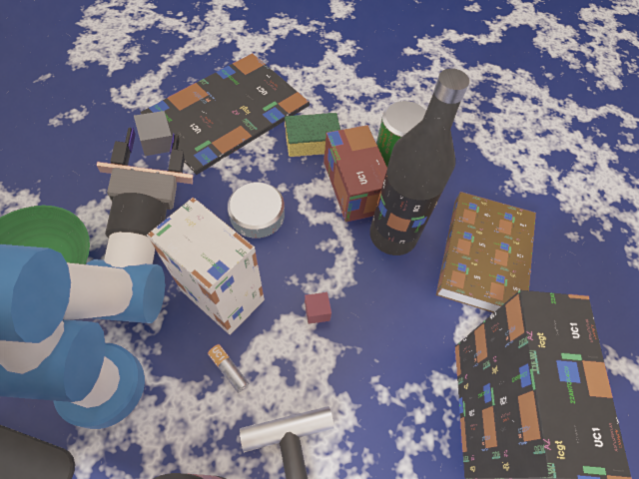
Depth to the sponge seen at (309, 133), please. In cm, please.

72.4 centimetres.

Work out how far the hammer seen at (288, 437) is from the can seen at (256, 210). In cm, please.

31.5 centimetres.

the hammer seen at (288, 437) vs the can seen at (256, 210), which is further away

The can.

